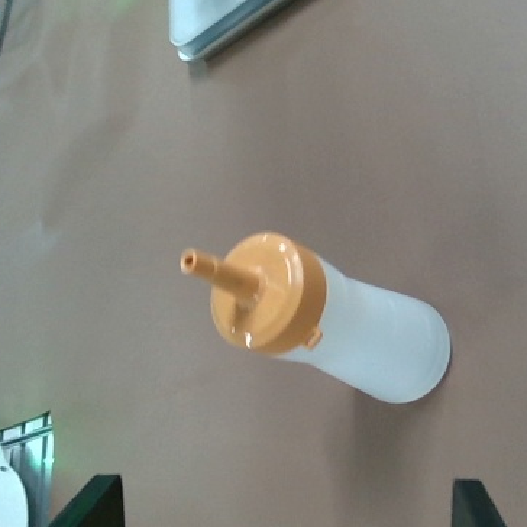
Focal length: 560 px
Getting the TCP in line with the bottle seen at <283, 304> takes 1 centimetre to the left and 4 centimetres up.
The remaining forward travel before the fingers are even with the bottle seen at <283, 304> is 8 centimetres.
